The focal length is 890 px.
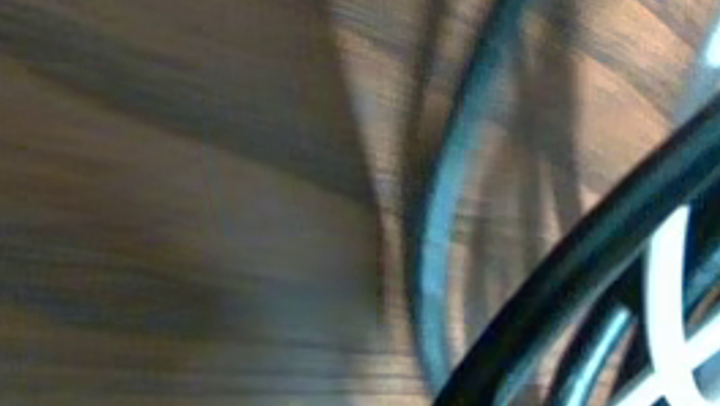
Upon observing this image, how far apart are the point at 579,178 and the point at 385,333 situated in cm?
3.6

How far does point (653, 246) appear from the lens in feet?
0.34

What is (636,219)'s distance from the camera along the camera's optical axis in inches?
3.83

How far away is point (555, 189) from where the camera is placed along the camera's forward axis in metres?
0.12

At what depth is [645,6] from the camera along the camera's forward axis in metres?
0.12

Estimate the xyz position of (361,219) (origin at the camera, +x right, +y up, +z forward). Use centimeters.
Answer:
(0.0, -0.2, 10.0)

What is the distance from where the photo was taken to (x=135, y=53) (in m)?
0.08

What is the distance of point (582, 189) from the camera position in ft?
0.40

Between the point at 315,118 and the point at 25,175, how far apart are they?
0.095ft

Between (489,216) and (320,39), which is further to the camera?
(489,216)

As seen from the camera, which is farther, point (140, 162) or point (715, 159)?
point (715, 159)

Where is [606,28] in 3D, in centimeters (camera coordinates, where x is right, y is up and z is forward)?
(3.2, 2.2, 11.3)

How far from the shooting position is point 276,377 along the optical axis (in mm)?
101

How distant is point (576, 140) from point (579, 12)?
18mm

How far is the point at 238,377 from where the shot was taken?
9.7 centimetres

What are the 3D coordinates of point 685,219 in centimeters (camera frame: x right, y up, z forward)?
(3.9, -0.2, 10.6)

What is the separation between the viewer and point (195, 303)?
9.0 centimetres

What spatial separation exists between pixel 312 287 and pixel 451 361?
0.097ft

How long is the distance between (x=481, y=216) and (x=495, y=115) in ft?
0.04

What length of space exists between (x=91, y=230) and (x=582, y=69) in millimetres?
65

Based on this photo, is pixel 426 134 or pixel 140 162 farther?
pixel 426 134
